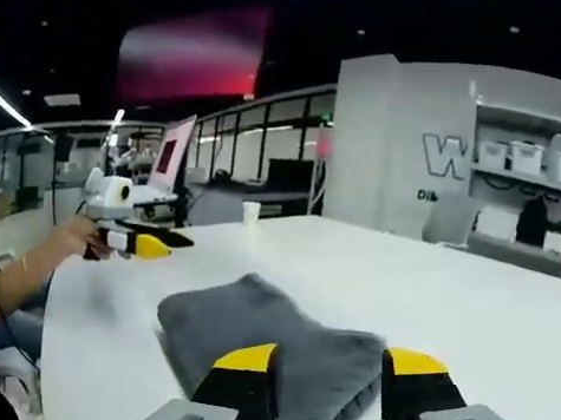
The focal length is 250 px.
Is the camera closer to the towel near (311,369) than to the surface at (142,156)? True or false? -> True
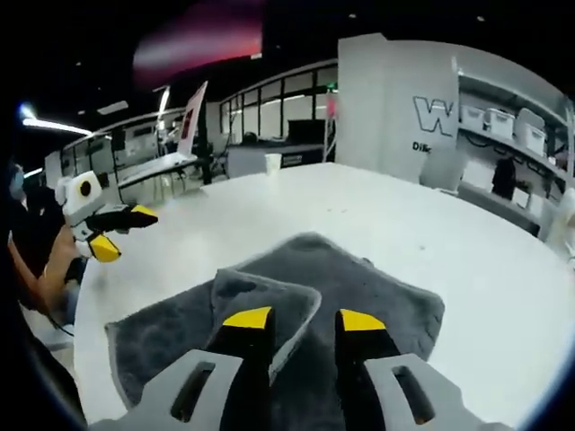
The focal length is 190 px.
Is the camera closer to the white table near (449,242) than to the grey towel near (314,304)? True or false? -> False
